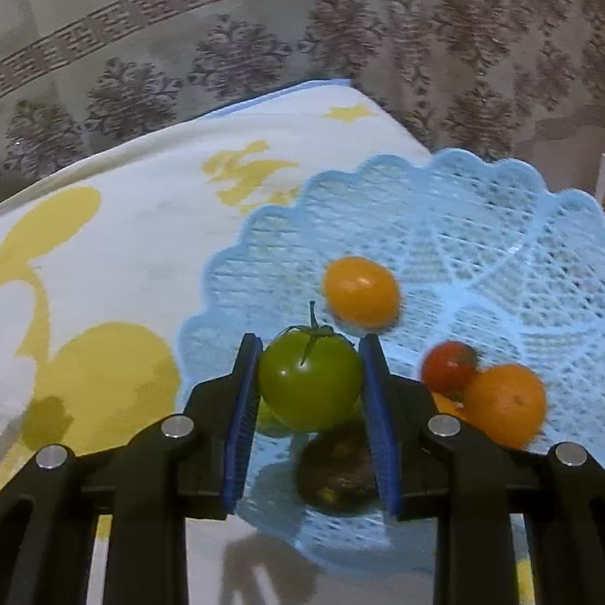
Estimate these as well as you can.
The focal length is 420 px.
Between the green tomato at (310, 373) and the blue lattice basket at (500, 264), the one closer to the camera is the green tomato.
Measured point to point, the blue lattice basket at (500, 264) and the green tomato at (310, 373) are 162 millimeters apart.
Width-wise, the small orange fruit at (359, 289) comes in at 40 millimeters.
